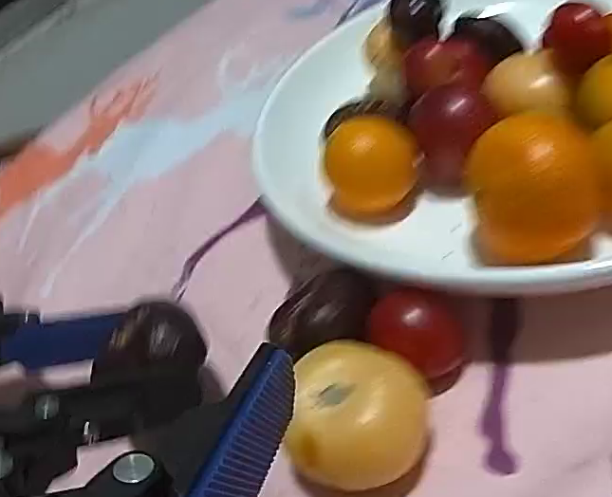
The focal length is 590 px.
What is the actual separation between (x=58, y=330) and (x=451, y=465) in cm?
14.1

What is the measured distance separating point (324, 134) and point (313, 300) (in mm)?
96

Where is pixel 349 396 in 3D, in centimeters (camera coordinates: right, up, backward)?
(1.0, -3.9, -14.9)

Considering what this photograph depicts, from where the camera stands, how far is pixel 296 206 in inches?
8.73

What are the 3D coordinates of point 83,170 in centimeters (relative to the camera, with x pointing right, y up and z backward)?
(-16.1, 5.1, -39.3)

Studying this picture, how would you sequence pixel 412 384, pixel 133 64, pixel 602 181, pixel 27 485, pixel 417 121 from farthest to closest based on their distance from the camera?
pixel 133 64 > pixel 417 121 > pixel 602 181 > pixel 412 384 > pixel 27 485

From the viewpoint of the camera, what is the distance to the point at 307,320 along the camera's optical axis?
0.182 meters

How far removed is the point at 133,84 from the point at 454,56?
0.320m

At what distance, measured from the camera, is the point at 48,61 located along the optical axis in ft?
4.106

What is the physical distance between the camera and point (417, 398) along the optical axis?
5.70 inches

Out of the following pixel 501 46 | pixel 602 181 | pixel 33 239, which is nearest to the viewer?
pixel 602 181

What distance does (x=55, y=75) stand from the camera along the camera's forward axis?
50.04 inches

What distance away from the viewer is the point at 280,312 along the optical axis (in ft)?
0.656

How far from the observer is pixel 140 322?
0.610ft

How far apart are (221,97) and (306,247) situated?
0.181m

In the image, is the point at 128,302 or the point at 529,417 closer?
the point at 529,417

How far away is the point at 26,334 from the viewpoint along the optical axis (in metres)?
0.194

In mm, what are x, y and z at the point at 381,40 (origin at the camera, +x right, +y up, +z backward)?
(35, 105, -280)

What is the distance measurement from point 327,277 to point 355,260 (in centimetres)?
1.6

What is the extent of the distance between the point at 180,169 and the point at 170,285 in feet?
0.313

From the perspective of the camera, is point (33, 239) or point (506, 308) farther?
point (33, 239)

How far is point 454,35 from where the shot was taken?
0.254 meters

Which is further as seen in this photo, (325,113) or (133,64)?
(133,64)
